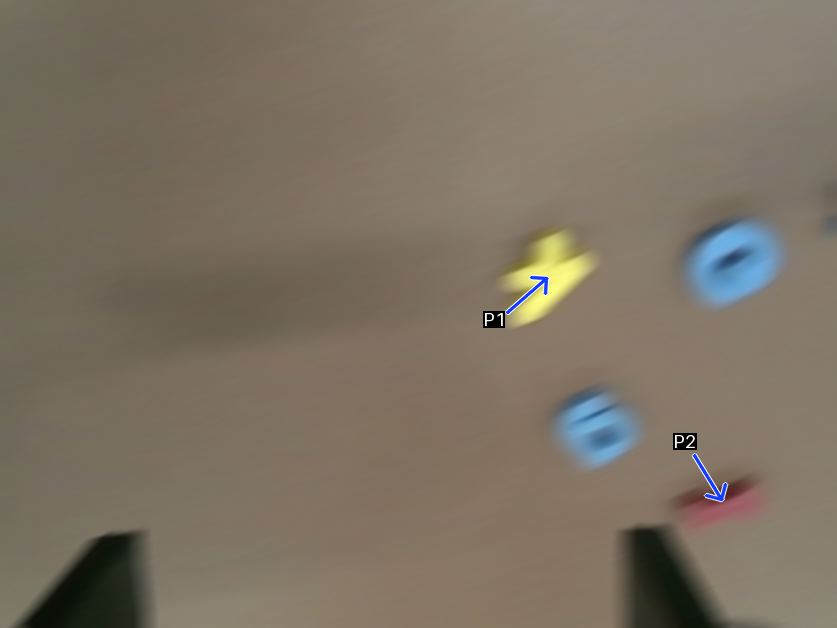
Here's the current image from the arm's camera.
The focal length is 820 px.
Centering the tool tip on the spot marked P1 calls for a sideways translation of 53 millimetres to the right.
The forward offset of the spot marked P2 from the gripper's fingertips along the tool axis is 189 millimetres.
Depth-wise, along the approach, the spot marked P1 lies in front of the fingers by 149 millimetres.
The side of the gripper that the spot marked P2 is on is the right.
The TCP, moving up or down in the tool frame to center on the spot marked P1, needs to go 31 millimetres up.
